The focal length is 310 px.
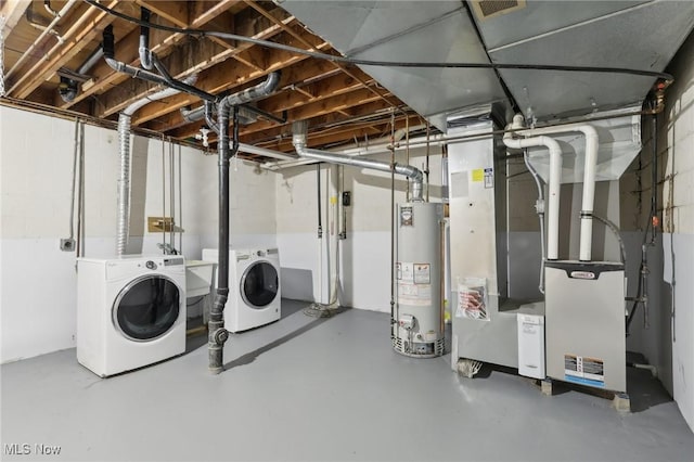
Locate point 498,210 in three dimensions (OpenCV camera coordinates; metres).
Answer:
(1.18, -0.16, 2.45)

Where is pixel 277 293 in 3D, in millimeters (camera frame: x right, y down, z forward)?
(-862, 768, 3859)

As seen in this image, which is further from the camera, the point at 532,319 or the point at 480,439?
the point at 532,319

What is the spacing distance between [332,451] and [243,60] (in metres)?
2.52

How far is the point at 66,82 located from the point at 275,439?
330cm

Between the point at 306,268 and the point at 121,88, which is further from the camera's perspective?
the point at 306,268

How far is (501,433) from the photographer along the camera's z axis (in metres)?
1.75

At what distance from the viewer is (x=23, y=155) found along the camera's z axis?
280cm

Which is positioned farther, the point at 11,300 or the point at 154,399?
the point at 11,300

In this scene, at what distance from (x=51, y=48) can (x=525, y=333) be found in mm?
3856

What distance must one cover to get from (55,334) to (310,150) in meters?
3.09

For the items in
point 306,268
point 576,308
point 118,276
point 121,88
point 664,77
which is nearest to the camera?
point 664,77

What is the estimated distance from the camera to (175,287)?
285 centimetres

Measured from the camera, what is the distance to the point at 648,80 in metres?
1.81

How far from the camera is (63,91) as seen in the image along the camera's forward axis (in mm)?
2715

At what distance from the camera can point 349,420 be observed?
189cm

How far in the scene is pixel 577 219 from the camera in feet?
7.44

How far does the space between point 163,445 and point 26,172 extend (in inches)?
109

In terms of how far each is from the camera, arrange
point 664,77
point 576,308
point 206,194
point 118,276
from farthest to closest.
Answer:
1. point 206,194
2. point 118,276
3. point 576,308
4. point 664,77

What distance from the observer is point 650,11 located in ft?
4.30

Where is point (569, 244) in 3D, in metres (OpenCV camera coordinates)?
(1.63, 0.10, 2.29)

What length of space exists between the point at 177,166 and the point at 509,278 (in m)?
4.13

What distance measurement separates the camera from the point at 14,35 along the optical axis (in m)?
2.18
